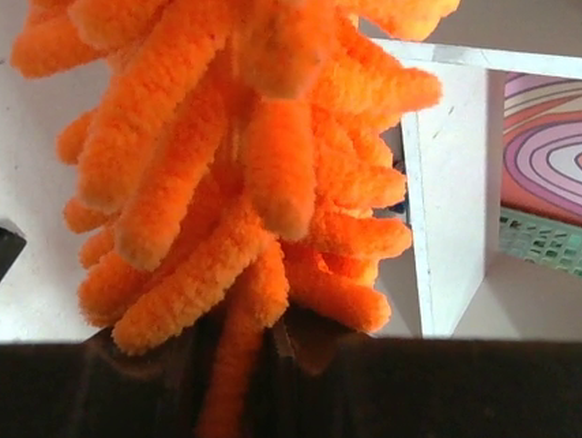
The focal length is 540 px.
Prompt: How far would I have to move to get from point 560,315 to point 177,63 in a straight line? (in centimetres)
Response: A straight line from point 560,315 to point 177,63 would be 53.4 cm long.

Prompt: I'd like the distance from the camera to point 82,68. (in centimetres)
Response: In camera coordinates, point 82,68 has a depth of 26.8 cm.

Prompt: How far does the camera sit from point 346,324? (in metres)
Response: Point 346,324 has a depth from the camera of 0.090 m.

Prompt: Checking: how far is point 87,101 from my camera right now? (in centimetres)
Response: Measured from the camera, point 87,101 is 27.7 cm away.

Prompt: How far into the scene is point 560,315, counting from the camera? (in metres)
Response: In camera coordinates, point 560,315 has a depth of 0.524 m.

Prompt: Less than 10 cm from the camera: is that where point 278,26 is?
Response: Yes.

